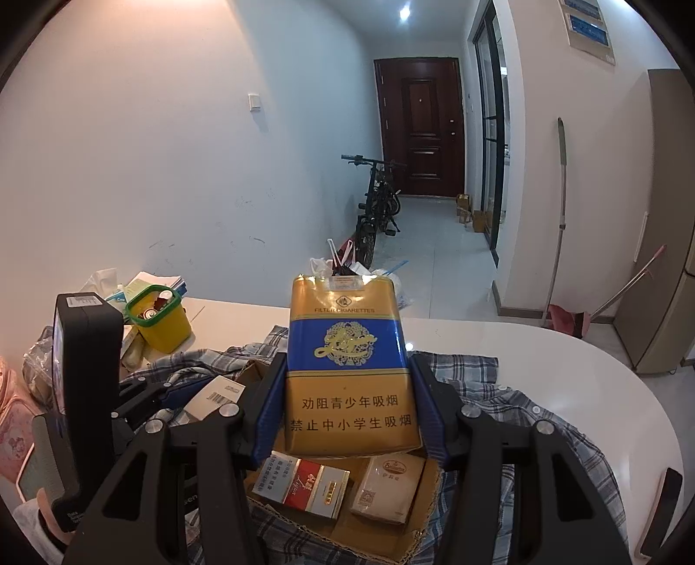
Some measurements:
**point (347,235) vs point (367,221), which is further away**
Point (347,235).

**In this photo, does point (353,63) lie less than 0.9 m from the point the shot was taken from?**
No.

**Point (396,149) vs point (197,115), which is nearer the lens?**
Point (197,115).

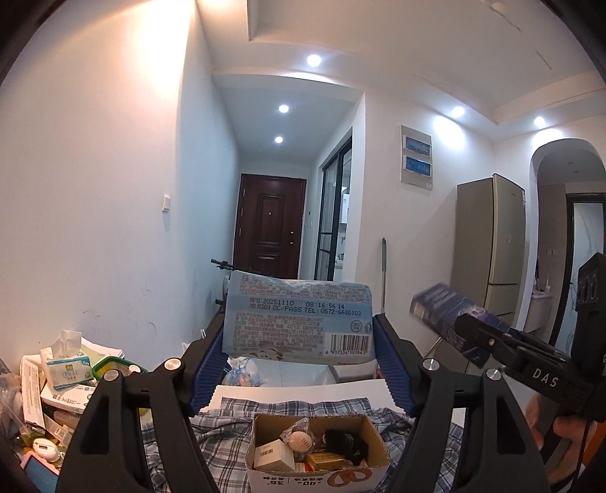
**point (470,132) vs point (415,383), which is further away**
Point (470,132).

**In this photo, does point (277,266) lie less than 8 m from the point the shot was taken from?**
Yes.

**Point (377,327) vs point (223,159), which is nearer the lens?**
Point (377,327).

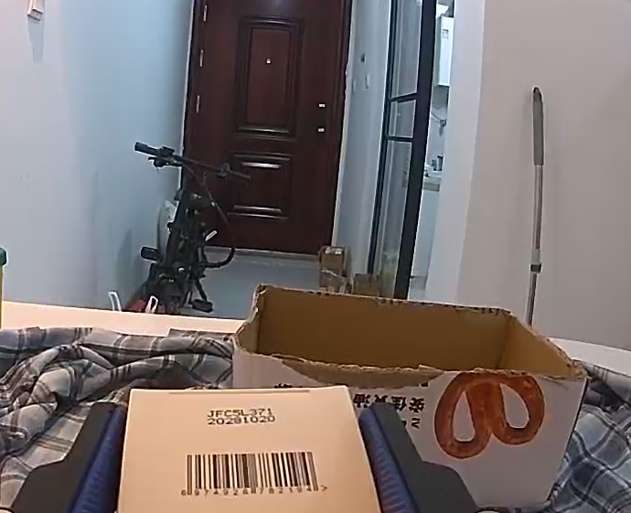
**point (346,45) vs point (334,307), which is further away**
Point (346,45).

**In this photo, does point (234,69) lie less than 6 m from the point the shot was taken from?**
Yes.

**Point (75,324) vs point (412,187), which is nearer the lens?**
Point (75,324).

